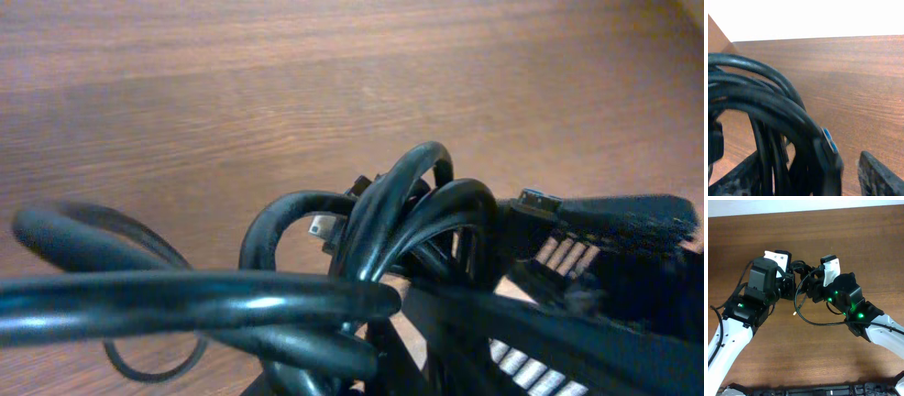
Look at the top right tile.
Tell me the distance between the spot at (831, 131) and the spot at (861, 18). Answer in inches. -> 12.2 in
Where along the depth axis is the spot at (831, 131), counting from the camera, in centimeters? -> 32.4 cm
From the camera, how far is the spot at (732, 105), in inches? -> 3.1 in
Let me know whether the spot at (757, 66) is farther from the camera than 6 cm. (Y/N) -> Y
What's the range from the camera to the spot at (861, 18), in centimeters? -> 44.9 cm
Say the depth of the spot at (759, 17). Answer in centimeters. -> 64.2 cm
